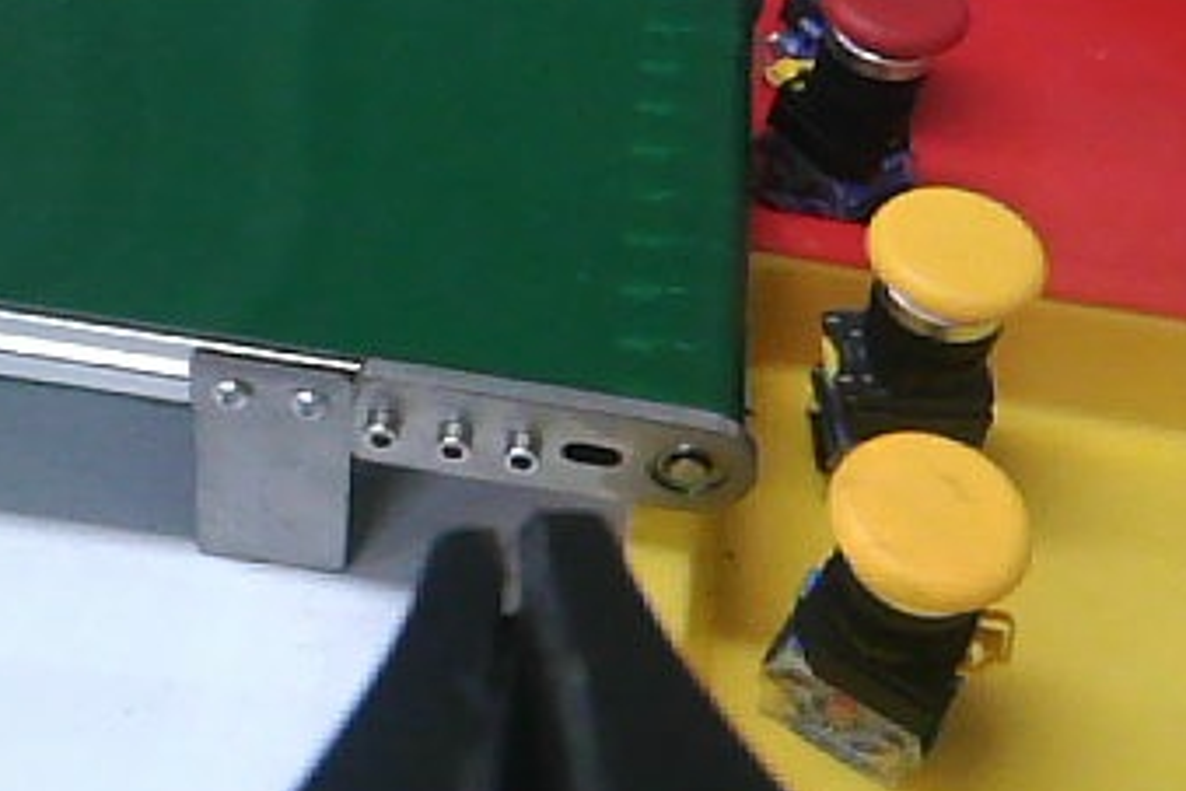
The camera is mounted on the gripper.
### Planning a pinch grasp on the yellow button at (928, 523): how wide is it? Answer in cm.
3.6

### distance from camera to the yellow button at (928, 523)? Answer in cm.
31.8

